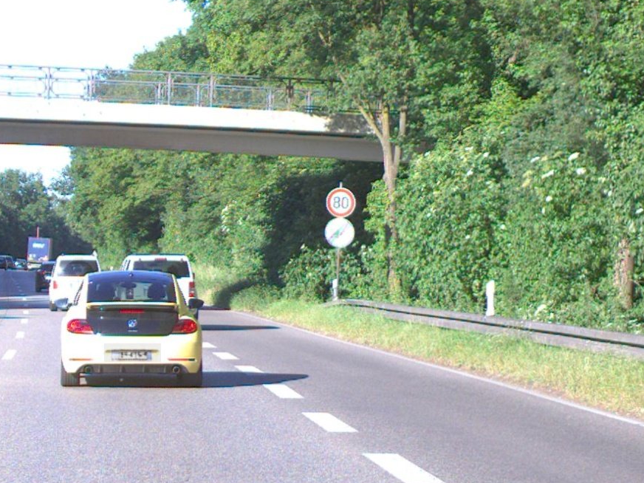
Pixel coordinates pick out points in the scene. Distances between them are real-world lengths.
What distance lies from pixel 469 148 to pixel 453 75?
1.85 metres

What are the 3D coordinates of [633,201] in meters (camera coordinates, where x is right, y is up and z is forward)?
(5.26, 0.67, 43.22)

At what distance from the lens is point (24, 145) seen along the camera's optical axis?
76558 millimetres

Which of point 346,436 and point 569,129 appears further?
point 569,129

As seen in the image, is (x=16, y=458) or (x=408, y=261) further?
(x=408, y=261)

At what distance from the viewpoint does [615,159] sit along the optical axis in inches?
1738

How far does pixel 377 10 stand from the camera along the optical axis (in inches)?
2580

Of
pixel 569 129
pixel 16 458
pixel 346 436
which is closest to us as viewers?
pixel 16 458

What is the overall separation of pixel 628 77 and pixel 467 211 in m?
14.9

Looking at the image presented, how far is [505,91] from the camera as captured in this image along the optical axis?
69284 millimetres

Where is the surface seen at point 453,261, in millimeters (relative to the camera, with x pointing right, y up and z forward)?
(2932, -436, 56563)

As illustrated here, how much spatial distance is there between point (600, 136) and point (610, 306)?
11.1 metres

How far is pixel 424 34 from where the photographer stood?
63.7m

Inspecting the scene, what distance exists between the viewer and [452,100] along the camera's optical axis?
6395 cm

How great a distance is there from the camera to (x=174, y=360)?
30502 mm

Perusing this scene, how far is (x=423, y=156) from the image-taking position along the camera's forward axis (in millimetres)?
66698

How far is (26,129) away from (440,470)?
57.2 metres

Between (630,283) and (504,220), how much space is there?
13.1 metres

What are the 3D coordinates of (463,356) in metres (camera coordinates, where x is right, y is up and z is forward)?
(2.28, -1.84, 40.94)

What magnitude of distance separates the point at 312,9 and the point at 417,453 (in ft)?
141

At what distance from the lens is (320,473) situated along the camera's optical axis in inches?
769

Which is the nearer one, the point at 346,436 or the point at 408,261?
the point at 346,436

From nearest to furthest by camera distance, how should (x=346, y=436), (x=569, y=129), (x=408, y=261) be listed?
(x=346, y=436) → (x=569, y=129) → (x=408, y=261)
